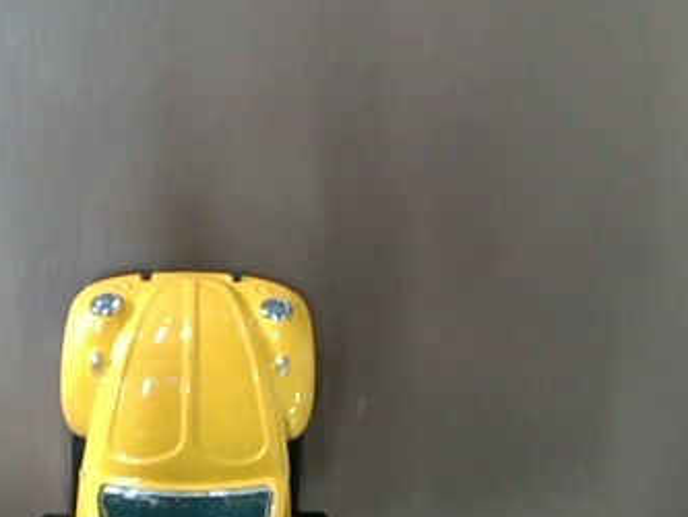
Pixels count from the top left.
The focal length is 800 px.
### Camera-wise, point 589,168 or the yellow beetle car at 184,431, which is closer?
yellow beetle car at 184,431

### From this vantage point, how far off is point 381,503? I need it in centimetres. Round it. Leave out the unit.
17

### For point 364,234 and point 131,468, whose distance to the camera is larger?
point 364,234

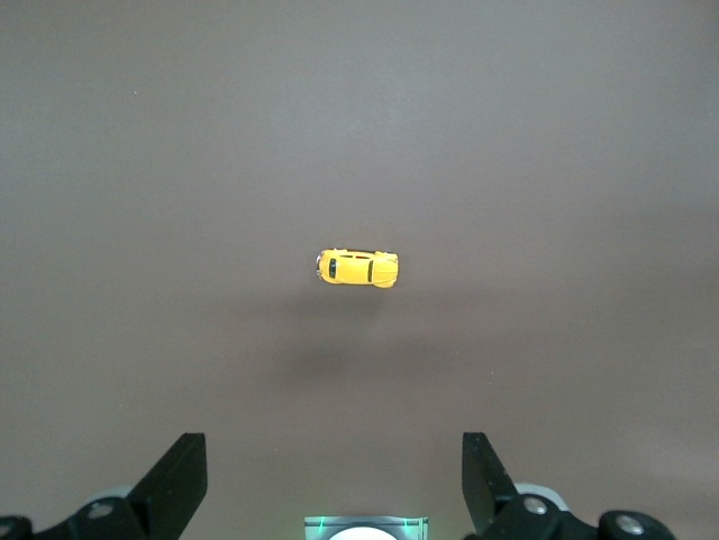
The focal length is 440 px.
### Camera-wise, point 339,430 or the car at 357,268, which is closer?
car at 357,268

### From this vantage point, how far off is point 127,192? I need it in centimetres. Round it. Leave out the unit.
58

